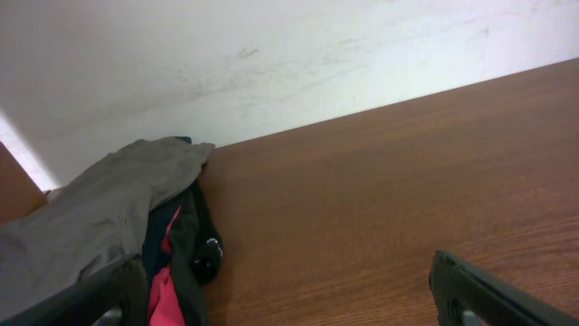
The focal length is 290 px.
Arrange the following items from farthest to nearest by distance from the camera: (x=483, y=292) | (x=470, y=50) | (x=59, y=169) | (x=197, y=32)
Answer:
(x=59, y=169) > (x=470, y=50) > (x=197, y=32) > (x=483, y=292)

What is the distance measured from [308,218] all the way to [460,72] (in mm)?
469

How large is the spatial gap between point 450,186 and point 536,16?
1.476 ft

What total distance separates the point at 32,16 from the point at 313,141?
0.530 metres

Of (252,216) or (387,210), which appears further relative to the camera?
(252,216)

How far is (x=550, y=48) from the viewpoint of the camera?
58.0 cm

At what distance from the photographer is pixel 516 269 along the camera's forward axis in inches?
9.85

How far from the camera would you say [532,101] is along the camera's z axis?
0.486 metres

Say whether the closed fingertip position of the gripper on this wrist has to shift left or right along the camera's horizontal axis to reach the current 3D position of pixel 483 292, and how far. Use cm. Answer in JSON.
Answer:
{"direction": "right", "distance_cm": 4.7}

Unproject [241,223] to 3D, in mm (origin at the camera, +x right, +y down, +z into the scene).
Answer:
(-65, 79, 391)

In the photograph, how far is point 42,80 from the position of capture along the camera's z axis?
550mm

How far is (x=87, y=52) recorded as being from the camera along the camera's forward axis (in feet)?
1.742

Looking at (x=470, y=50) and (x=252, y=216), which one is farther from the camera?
(x=470, y=50)

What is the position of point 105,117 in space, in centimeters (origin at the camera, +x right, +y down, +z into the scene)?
(-37.6, -9.5, 59.3)

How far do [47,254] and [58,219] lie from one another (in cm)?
5.7

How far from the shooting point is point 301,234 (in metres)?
0.347

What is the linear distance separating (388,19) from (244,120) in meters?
0.336

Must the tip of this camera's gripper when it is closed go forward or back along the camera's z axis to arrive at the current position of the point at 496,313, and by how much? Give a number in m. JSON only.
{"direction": "back", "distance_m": 0.029}

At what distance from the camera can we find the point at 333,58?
0.564 m

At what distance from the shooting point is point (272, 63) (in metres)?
0.562

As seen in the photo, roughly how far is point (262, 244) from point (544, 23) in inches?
26.21

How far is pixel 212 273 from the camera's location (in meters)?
0.314

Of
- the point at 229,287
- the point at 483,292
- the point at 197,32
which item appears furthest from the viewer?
the point at 197,32

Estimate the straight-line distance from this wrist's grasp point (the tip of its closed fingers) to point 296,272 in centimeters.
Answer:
22.1

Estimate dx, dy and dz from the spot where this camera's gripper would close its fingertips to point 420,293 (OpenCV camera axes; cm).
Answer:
(11.3, 7.9, 15.7)

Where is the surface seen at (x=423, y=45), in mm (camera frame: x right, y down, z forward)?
(258, -227, 562)

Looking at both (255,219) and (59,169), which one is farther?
(59,169)
